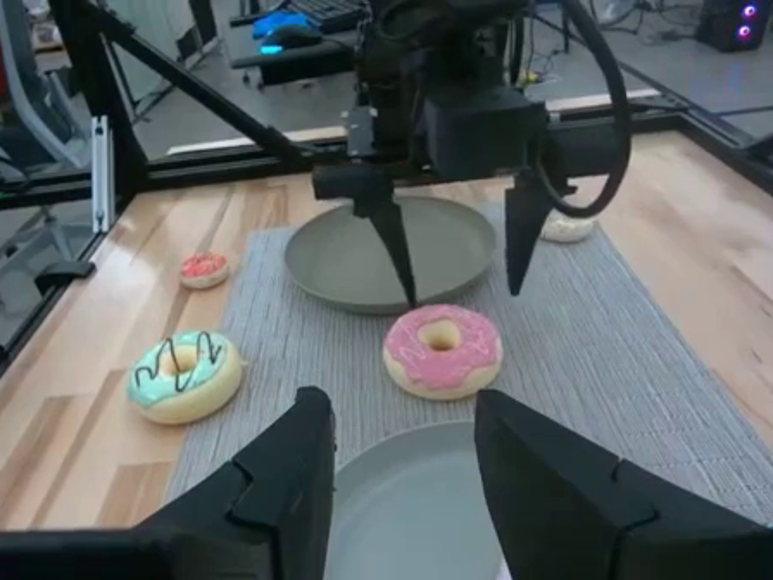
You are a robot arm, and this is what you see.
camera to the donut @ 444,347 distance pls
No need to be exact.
Around 41 cm.
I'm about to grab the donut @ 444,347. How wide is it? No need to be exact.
Around 8 cm.
